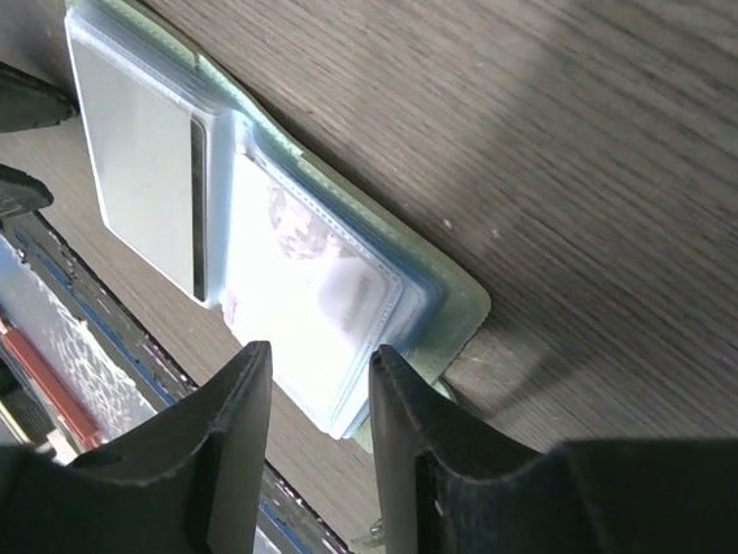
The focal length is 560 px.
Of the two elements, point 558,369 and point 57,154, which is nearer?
point 558,369

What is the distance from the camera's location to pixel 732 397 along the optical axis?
0.333 ft

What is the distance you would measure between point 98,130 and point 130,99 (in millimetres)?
31

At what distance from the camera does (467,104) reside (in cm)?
10.5

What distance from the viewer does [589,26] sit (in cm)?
8.5

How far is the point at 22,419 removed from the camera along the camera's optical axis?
11.162ft

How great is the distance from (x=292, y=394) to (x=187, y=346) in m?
0.125

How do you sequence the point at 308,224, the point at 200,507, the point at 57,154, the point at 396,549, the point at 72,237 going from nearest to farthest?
the point at 200,507 < the point at 396,549 < the point at 308,224 < the point at 57,154 < the point at 72,237

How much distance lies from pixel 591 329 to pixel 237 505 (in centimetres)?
7.5

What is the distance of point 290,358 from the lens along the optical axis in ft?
0.598

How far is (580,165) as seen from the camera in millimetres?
98

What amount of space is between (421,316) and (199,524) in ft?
0.257

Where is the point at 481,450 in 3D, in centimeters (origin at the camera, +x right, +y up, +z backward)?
(1.5, -2.4, -7.8)

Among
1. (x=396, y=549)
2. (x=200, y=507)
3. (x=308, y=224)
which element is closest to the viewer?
(x=200, y=507)

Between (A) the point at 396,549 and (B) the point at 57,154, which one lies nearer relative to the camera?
(A) the point at 396,549

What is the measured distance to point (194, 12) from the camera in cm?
14.3

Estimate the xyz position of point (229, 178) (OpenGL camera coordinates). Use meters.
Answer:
(-0.039, 0.028, -0.156)

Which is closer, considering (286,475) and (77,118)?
(77,118)

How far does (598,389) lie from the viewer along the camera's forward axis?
4.78 inches

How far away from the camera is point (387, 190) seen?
13.1 cm

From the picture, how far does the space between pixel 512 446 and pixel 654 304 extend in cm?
4.1

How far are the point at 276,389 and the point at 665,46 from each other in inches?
7.87

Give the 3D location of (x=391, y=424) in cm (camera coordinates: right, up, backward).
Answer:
(0.4, -2.6, -9.9)
